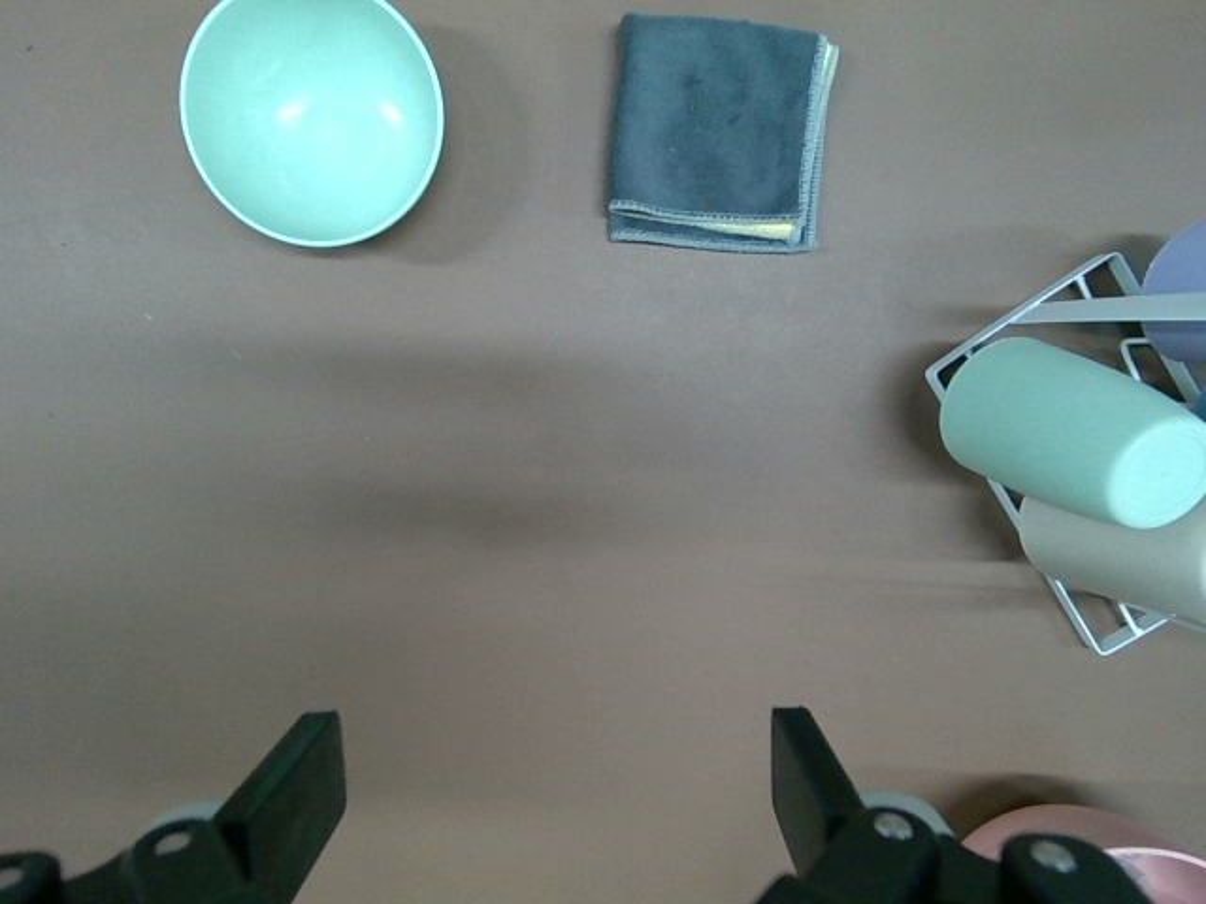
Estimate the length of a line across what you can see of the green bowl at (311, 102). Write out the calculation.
True size ≈ 13.2 cm
Opposite edges: (181, 123), (443, 123)
Apparent size = 443 - 181 = 262 px
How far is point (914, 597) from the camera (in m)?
0.481
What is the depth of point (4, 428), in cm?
45.8
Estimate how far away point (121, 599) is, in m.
0.479
